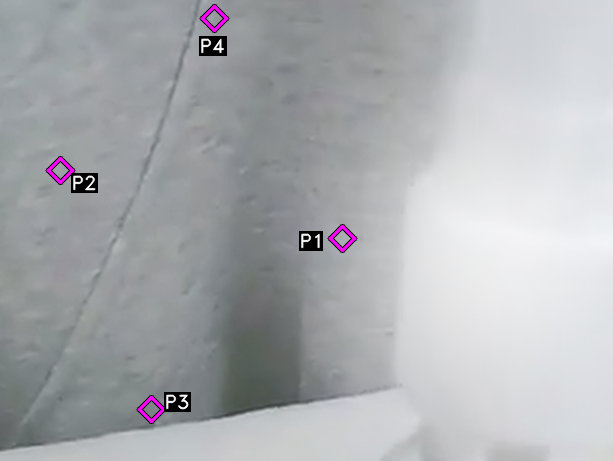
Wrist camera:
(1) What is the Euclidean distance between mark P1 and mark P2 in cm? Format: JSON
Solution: {"estimate_cm": 7.2}
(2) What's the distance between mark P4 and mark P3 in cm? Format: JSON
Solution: {"estimate_cm": 12.0}
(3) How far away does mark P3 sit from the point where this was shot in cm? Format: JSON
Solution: {"estimate_cm": 26.4}
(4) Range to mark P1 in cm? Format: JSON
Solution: {"estimate_cm": 23.7}
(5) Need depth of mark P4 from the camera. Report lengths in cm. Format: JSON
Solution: {"estimate_cm": 20.3}
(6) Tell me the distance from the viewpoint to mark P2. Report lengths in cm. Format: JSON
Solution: {"estimate_cm": 21.9}
